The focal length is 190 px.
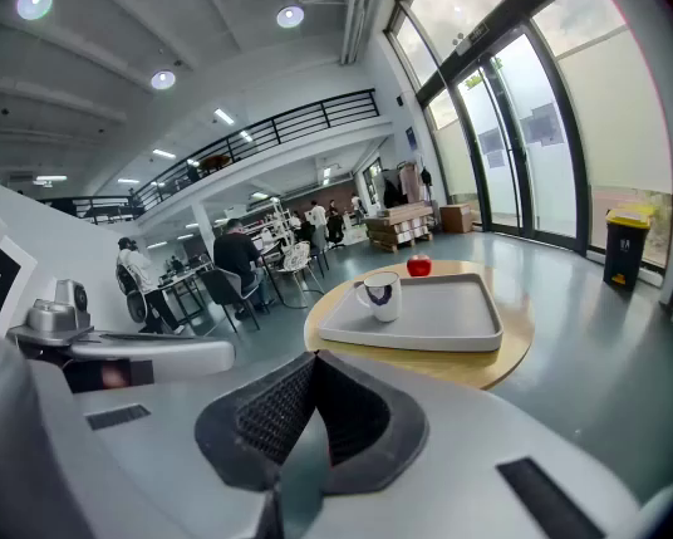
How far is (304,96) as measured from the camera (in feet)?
10.707

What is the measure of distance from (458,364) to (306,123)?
4.883m

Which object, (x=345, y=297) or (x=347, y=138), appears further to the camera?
(x=347, y=138)

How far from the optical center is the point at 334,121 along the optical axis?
3.667 m

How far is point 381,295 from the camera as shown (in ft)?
1.252

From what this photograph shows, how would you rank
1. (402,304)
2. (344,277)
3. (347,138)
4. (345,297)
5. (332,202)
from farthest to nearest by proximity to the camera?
(332,202), (347,138), (344,277), (345,297), (402,304)

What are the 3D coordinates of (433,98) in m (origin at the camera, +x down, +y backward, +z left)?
(-2.886, -2.416, -1.764)

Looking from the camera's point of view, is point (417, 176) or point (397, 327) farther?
point (417, 176)

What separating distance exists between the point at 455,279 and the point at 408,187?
335.3 centimetres

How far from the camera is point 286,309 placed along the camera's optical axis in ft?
7.139

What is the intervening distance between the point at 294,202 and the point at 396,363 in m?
5.237

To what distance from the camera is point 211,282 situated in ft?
5.257

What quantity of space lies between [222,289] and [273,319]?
66.2cm

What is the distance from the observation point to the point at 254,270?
2015 millimetres

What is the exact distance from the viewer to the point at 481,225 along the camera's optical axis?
8.729 feet

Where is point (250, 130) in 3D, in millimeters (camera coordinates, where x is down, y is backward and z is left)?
(-3222, -3465, 1924)

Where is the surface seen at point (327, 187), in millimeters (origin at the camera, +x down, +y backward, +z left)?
(-2285, -5038, 237)

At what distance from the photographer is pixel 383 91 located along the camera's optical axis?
3.122 meters

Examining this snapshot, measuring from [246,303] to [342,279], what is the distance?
50.91 inches

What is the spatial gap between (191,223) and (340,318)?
5.688 m

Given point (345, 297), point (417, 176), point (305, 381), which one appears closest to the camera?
point (305, 381)

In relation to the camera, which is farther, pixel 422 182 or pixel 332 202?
pixel 332 202

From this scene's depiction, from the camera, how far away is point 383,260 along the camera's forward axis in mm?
2848
